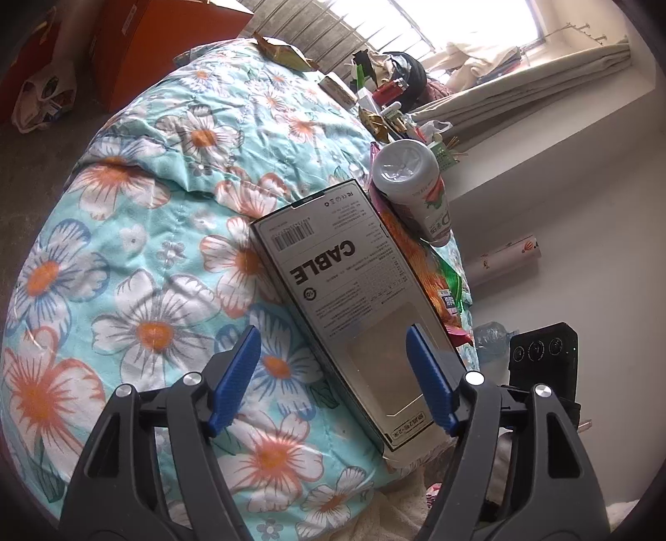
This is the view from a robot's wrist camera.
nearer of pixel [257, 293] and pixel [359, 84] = Pixel [257, 293].
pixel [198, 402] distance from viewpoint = 6.4 cm.
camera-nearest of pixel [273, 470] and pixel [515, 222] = Pixel [273, 470].
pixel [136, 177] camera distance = 11.1 cm.
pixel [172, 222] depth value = 12.5 cm.
